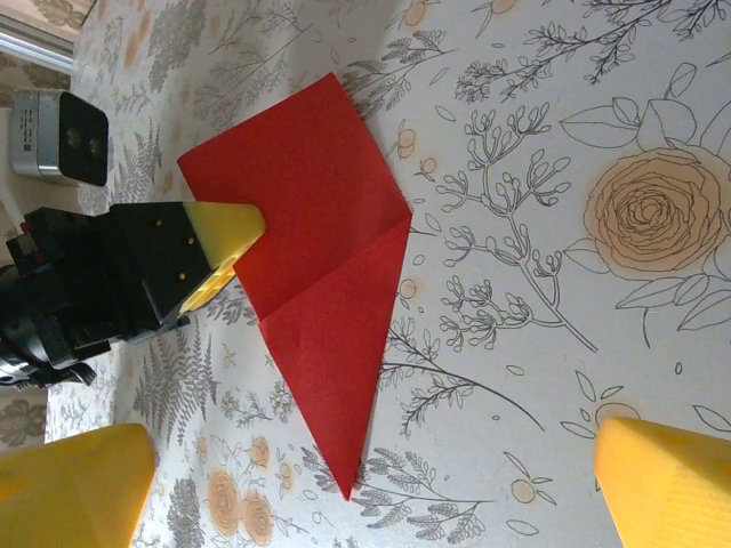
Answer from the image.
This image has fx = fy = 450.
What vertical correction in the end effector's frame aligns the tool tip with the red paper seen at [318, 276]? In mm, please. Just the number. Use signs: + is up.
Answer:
-22
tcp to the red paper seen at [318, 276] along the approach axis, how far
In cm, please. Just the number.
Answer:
12.8
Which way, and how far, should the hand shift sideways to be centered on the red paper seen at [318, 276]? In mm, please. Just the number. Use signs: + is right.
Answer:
-25
